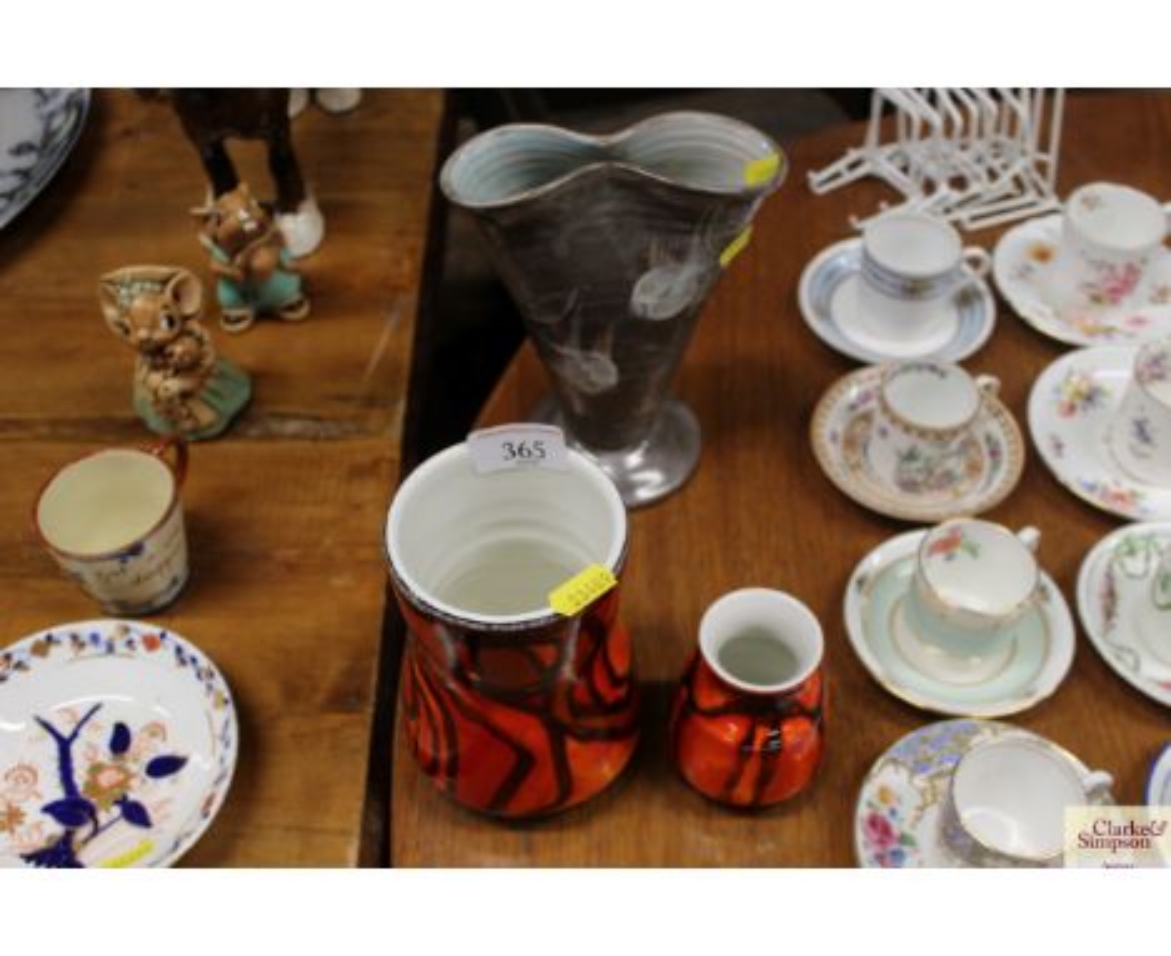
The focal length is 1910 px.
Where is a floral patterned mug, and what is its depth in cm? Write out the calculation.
Pixel: (118, 526)
Opposite edges: (111, 449), (131, 614)
Span in the image = sqrt((131 - 111)^2 + (614 - 449)^2) = 166 px
True span: about 9.0 cm
Depth = focal length * true span / span in the image = 1910 * 9.0 / 166 = 103.6 cm
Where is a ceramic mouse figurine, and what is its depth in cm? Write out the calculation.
Pixel: (173, 351)
Opposite edges: (128, 266), (213, 436)
Span in the image = sqrt((213 - 128)^2 + (436 - 266)^2) = 190 px
True span: about 10.7 cm
Depth = focal length * true span / span in the image = 1910 * 10.7 / 190 = 107.6 cm
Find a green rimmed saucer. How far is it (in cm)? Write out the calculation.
Pixel: (939, 669)
Opposite edges: (844, 606), (1062, 679)
Span in the image = sqrt((1062 - 844)^2 + (679 - 606)^2) = 230 px
True span: about 11.8 cm
Depth = focal length * true span / span in the image = 1910 * 11.8 / 230 = 98.0 cm
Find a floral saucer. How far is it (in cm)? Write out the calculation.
Pixel: (917, 794)
Opposite edges: (859, 864), (979, 722)
Span in the image = sqrt((979 - 859)^2 + (864 - 722)^2) = 186 px
True span: about 9.1 cm
Depth = focal length * true span / span in the image = 1910 * 9.1 / 186 = 93.4 cm
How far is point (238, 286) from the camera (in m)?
1.153
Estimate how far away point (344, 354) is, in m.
1.161
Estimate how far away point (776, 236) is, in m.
1.211
